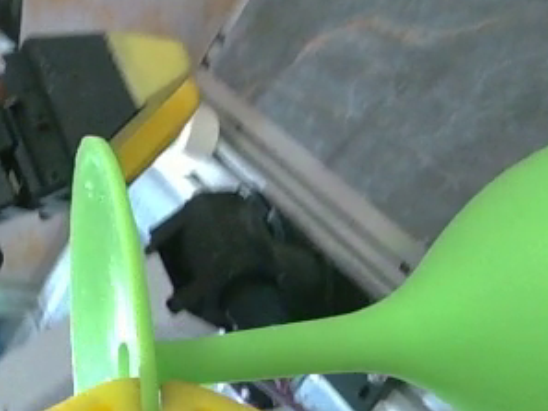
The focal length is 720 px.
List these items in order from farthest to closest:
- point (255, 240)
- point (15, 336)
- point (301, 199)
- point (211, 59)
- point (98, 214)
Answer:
point (15, 336)
point (211, 59)
point (301, 199)
point (255, 240)
point (98, 214)

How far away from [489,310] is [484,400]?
0.015m

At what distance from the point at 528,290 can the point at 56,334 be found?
43.6 centimetres

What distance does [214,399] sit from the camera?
86mm

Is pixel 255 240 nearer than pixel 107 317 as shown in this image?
No

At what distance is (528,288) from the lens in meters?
0.115

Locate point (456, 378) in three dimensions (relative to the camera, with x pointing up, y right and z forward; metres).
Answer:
(-0.027, 0.028, 0.121)

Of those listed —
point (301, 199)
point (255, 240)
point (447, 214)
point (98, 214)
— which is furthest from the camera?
point (301, 199)

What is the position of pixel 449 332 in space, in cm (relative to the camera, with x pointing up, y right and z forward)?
(-2.0, 2.7, 12.0)

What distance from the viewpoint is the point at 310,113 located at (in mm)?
619

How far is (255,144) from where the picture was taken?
0.654 m

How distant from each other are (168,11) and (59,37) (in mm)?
472

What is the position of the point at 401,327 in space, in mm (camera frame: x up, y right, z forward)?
(-19, 20, 122)

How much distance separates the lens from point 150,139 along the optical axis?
35.8 cm

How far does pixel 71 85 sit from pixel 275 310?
243mm

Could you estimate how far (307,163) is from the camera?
2.006 ft

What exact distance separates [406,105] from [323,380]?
0.706 feet

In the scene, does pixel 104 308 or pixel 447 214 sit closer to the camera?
pixel 104 308

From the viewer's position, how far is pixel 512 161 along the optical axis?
50.2 centimetres

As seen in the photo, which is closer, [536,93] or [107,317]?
[107,317]

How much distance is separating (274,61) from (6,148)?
404 millimetres

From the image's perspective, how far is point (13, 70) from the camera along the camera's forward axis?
0.288 meters

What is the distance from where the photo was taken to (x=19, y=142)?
0.286m
